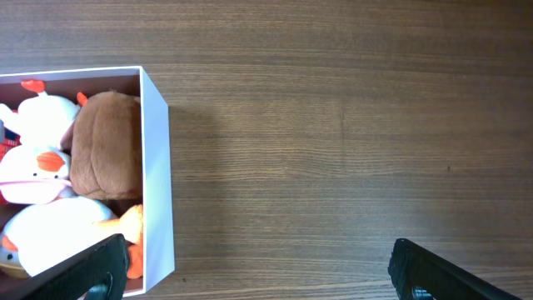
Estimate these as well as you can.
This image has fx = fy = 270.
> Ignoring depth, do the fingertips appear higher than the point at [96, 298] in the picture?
Yes.
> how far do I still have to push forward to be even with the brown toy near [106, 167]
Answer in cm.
The remaining forward travel before the fingers are even with the brown toy near [106, 167] is 13 cm.
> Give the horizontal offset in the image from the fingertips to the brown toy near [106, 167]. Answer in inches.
Seen from the wrist camera, the brown toy near [106, 167] is offset from the fingertips by 5 in left.
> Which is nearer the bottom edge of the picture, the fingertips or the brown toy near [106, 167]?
The fingertips are nearer the bottom of the picture than the brown toy near [106, 167].
